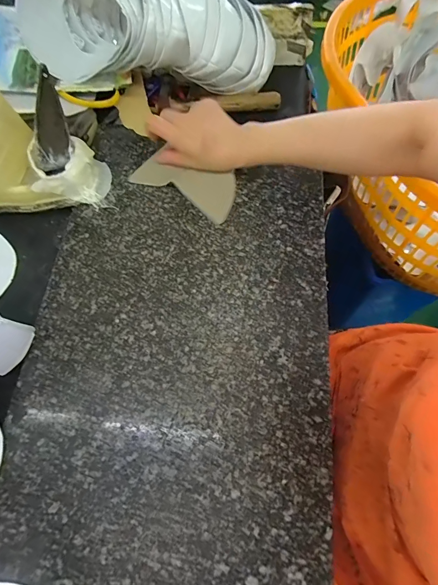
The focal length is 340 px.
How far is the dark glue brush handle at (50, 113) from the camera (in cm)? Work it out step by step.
Edges: (43, 64), (50, 175)
Real size ≈ 14.1 cm
Size in pixels = √((50 - 43)² + (175 - 64)²) = 111 px
Distance from the camera = focal length · real size / size in pixels = 340 · 14.1 / 111 = 43.2 cm
